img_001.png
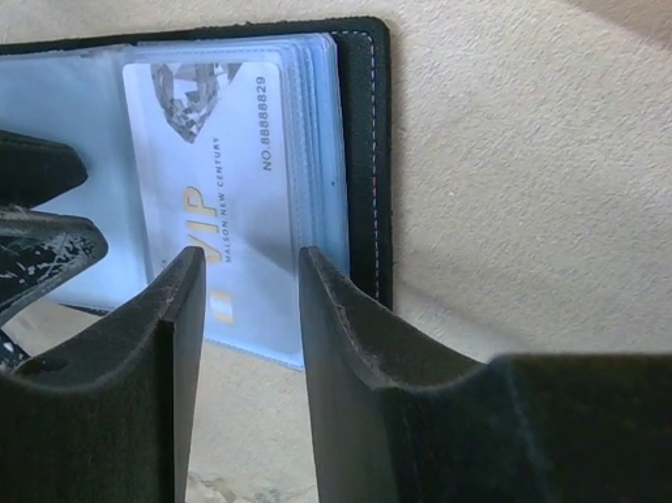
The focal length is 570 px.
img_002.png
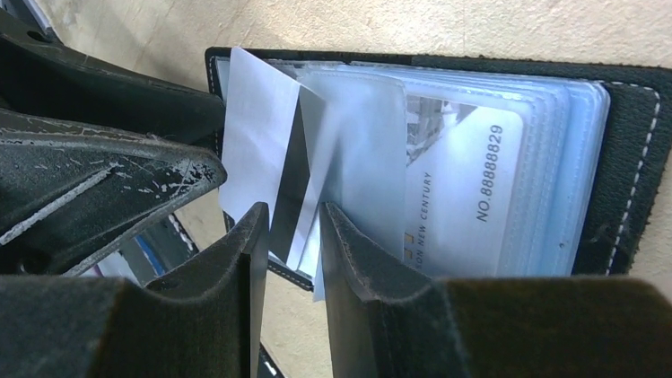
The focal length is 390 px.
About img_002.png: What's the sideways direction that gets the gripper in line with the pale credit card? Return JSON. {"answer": "right"}
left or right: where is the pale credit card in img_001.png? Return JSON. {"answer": "left"}
